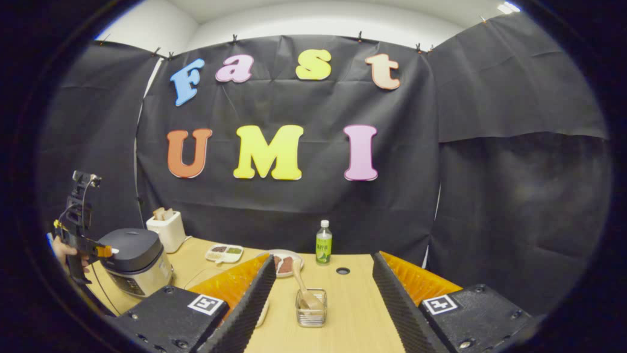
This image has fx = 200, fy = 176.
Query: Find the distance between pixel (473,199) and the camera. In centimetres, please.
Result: 61.4 centimetres.
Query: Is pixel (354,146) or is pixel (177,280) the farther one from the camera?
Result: Pixel (354,146).
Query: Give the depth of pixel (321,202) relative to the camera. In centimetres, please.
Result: 94.2 centimetres.
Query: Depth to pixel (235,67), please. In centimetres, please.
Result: 89.0 centimetres.
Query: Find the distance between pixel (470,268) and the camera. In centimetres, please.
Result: 53.2 centimetres.
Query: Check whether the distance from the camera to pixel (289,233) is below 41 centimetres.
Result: No.
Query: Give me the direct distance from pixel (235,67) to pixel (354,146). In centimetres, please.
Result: 86.5 centimetres.
